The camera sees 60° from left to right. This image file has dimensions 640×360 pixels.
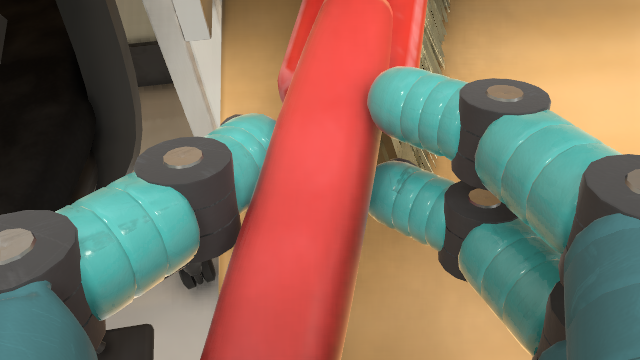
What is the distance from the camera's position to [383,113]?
114mm

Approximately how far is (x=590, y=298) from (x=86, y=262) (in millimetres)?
70

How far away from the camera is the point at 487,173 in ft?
0.314

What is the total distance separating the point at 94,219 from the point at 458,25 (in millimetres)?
188

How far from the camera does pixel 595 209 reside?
2.87 inches

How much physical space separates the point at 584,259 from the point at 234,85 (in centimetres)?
17.5

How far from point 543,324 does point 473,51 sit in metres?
0.156

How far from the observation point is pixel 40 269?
78 millimetres

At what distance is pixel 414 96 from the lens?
109mm

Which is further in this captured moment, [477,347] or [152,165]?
[477,347]

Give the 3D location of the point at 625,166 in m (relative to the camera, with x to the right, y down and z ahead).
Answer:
(0.043, -0.002, 0.078)

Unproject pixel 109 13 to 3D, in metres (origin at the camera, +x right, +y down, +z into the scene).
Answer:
(-0.162, -0.128, 0.429)

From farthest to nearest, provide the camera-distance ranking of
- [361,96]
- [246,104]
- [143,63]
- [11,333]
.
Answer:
[143,63] > [246,104] > [361,96] > [11,333]

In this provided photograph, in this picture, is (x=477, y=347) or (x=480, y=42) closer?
(x=477, y=347)

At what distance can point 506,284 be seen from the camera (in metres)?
0.098

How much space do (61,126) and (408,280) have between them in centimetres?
35.8

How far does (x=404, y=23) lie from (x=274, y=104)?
0.081m

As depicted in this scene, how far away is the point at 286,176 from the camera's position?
0.351ft

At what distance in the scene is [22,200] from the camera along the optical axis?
1.298 ft

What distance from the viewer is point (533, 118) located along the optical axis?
0.093 m

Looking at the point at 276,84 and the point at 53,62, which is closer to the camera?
the point at 276,84

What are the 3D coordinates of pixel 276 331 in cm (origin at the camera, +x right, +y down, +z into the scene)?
(-0.7, 2.4, 8.7)

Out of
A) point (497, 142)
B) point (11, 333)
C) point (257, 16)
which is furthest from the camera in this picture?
point (257, 16)
